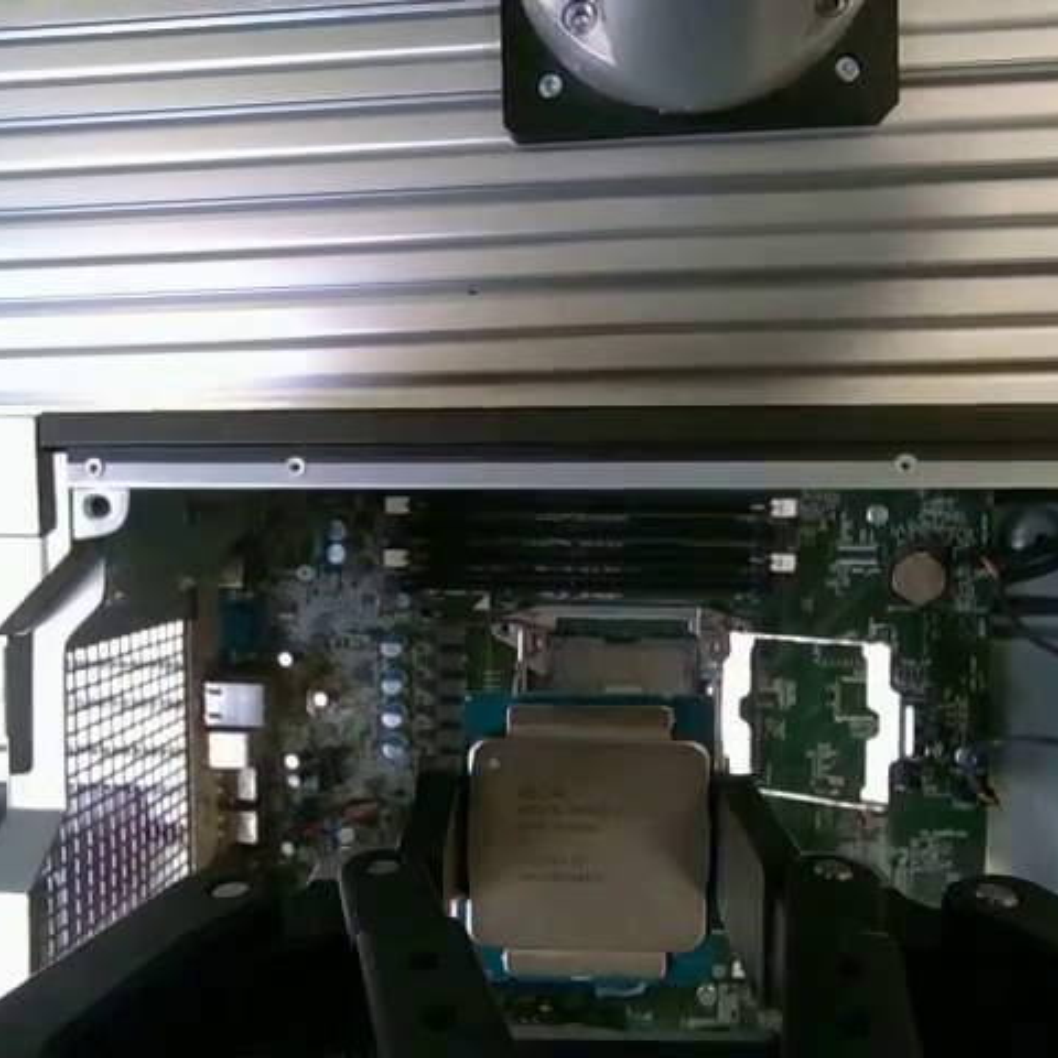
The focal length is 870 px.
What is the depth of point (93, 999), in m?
0.083
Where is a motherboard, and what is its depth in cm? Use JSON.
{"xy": [823, 616], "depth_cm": 34.3}
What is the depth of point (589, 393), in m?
0.368
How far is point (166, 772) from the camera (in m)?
0.313
